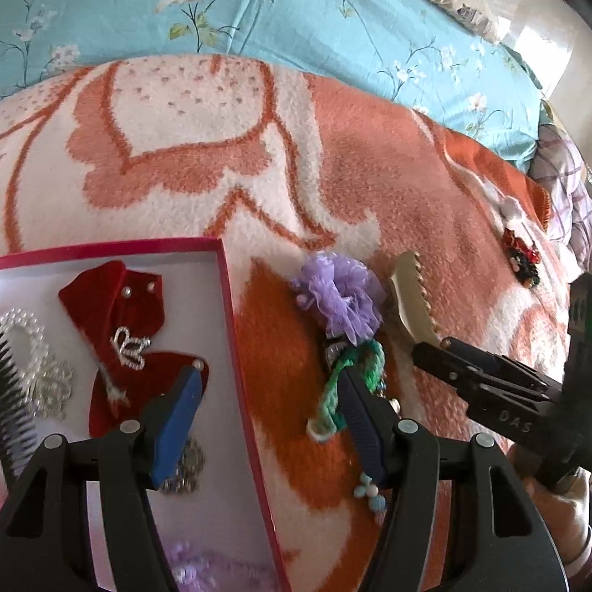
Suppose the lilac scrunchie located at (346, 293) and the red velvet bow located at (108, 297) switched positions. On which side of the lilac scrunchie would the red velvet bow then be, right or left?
right
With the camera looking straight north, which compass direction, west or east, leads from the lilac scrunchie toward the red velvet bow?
west
